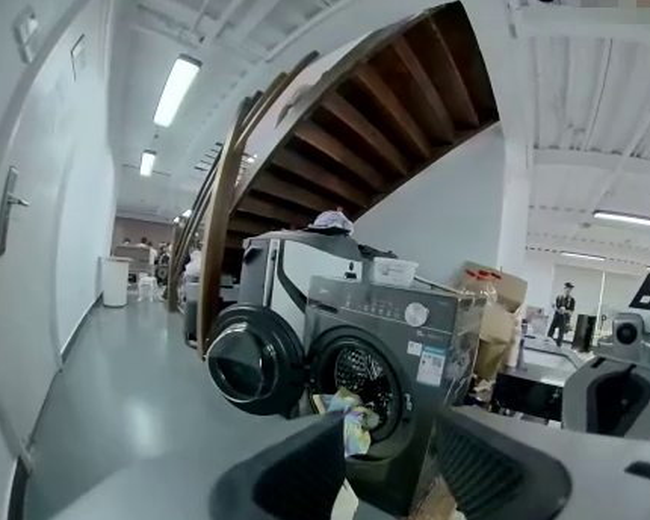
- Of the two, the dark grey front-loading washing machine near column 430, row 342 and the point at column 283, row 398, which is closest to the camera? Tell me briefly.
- The dark grey front-loading washing machine near column 430, row 342 is closer.
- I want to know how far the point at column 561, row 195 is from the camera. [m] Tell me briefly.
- I'd estimate 2.30 m.
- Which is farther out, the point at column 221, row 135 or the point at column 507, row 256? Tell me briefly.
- The point at column 221, row 135 is farther.
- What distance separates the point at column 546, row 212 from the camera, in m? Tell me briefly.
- Approximately 2.90 m.
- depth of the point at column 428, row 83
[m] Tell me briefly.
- Roughly 1.41 m.
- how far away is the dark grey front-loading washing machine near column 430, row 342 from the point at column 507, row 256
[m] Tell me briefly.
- About 2.39 m.
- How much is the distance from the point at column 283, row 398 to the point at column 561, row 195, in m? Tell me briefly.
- Best guess: 4.32 m.
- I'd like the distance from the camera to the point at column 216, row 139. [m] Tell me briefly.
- It's about 3.36 m away.
